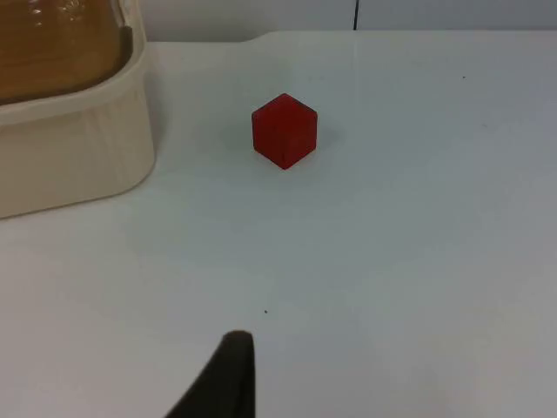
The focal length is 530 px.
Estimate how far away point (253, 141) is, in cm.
56.8
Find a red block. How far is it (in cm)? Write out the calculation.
Location: (285, 131)
Opposite edges: (255, 151), (314, 109)
Apparent size = √((314 - 255)² + (151 - 109)²) = 72 px
Actual size ≈ 7.6 cm
Distance = focal length · actual size / apparent size = 530 · 7.6 / 72 = 55.9 cm
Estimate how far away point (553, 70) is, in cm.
66.9
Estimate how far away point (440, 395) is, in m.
0.379
